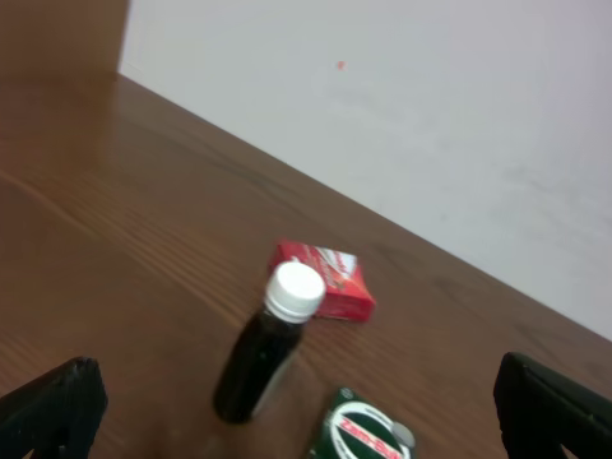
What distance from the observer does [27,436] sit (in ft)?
0.22

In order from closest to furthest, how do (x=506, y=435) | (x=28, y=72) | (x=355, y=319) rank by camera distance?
(x=506, y=435)
(x=355, y=319)
(x=28, y=72)

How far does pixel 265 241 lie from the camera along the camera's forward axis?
0.45m

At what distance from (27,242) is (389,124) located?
461 mm

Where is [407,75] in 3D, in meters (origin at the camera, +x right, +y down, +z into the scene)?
(0.134, -0.205, 0.557)

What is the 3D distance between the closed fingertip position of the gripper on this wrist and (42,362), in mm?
222

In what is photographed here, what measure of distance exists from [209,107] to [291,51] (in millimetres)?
167

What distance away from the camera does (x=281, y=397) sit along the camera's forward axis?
29.6 cm

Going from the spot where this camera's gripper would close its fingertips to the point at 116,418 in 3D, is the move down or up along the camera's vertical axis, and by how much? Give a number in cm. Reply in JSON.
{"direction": "down", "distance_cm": 7.7}

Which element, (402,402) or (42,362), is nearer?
(42,362)

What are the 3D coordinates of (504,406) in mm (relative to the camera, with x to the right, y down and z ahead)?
(44, 39, 93)

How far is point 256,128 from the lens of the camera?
65.9 centimetres

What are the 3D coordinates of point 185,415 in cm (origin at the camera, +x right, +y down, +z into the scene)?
(-7.6, 11.6, 25.6)

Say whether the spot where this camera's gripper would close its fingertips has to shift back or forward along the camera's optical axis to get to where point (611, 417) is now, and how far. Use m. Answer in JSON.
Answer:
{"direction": "back", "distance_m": 0.029}

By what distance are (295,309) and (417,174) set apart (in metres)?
0.43

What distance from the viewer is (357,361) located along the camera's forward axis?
1.174 feet

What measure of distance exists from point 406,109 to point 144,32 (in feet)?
1.45

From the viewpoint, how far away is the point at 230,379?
248 millimetres

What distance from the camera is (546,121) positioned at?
52.3 centimetres

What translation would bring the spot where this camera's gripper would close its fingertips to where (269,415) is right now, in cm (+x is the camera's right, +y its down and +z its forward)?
(-2.0, 9.3, 18.5)

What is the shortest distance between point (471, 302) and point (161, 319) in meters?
0.38

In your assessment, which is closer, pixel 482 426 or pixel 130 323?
pixel 130 323

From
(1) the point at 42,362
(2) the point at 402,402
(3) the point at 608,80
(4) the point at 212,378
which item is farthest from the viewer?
(3) the point at 608,80

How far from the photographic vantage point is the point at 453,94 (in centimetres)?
54.7

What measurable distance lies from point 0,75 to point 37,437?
61.4cm

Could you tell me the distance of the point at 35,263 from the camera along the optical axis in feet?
1.00

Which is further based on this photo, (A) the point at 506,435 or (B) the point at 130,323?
(B) the point at 130,323
